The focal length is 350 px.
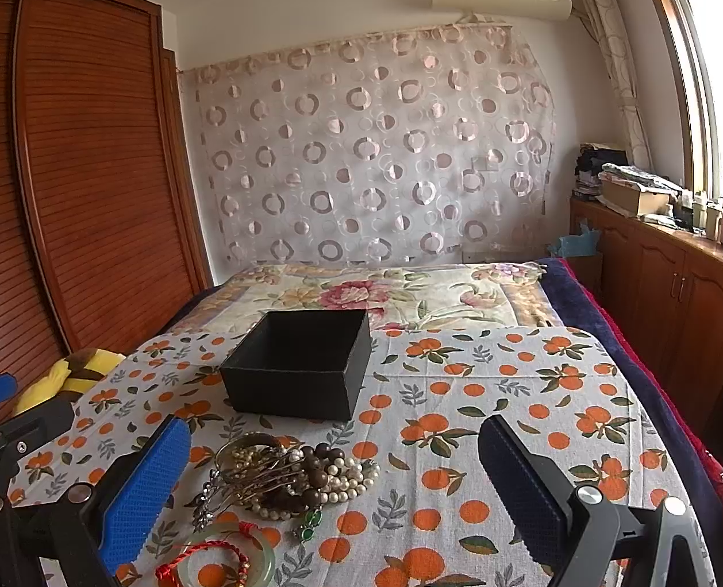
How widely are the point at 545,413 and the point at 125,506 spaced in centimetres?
32.9

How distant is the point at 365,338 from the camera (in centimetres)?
38.7

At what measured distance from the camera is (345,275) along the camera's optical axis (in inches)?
59.77

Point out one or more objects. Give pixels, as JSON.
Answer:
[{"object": "red cord bracelet", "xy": [198, 563]}]

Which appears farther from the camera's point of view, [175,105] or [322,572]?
[175,105]

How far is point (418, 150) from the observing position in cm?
200.4

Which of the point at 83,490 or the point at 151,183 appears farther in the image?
the point at 151,183

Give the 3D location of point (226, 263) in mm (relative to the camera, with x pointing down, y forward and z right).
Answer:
(-228, 2413, -967)

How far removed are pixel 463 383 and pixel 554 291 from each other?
1023mm

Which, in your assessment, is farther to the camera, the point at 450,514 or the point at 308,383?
the point at 308,383

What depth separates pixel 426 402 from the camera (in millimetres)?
327

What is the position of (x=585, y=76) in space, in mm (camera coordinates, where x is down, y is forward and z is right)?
(-1429, 1621, 1473)

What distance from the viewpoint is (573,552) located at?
44 mm

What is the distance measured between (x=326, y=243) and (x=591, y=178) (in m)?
1.753

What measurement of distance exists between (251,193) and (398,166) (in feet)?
3.184

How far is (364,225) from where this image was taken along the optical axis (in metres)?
2.219

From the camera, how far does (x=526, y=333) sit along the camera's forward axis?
42.1cm

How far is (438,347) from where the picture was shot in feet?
1.382
